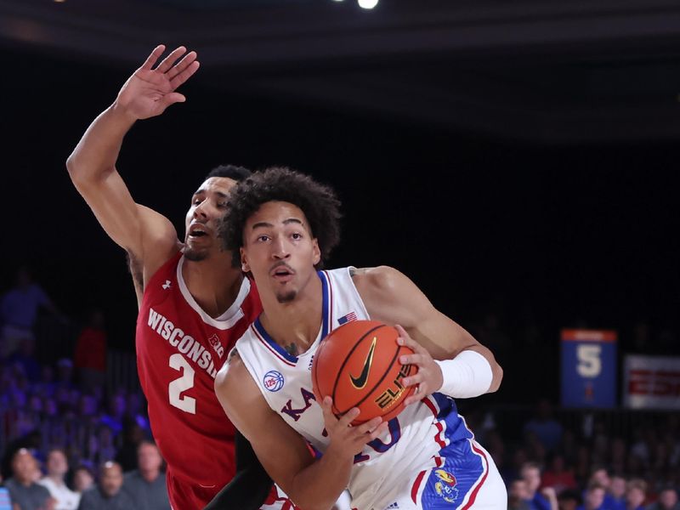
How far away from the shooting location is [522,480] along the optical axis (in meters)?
9.64

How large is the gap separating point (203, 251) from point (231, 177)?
1.01 ft

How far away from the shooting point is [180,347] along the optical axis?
4.23 metres

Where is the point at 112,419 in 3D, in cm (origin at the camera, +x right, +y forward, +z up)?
(-217, 1135, -157)

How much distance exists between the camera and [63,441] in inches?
417

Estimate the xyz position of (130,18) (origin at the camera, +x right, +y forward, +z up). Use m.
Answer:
(-2.23, 12.66, 2.52)

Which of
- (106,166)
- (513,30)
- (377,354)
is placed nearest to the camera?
(377,354)

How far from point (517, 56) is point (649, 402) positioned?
4402mm

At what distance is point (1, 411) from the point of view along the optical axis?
34.4 ft

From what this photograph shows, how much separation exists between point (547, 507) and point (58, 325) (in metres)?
5.83

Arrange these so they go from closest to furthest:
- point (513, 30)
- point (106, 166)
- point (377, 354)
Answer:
point (377, 354) → point (106, 166) → point (513, 30)

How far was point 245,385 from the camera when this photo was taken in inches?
144

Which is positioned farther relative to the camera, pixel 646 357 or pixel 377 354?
pixel 646 357

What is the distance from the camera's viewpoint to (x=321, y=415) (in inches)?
144

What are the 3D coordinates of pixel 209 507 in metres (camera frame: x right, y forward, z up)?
(-0.41, 3.75, -0.80)

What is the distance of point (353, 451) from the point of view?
3.38m

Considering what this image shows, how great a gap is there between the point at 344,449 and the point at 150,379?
116 cm

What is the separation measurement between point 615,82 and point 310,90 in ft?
14.1

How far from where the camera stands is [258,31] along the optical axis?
1289 centimetres

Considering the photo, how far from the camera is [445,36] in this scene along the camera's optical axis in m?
12.4

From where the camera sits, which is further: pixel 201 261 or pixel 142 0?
pixel 142 0

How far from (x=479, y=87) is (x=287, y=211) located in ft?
43.4
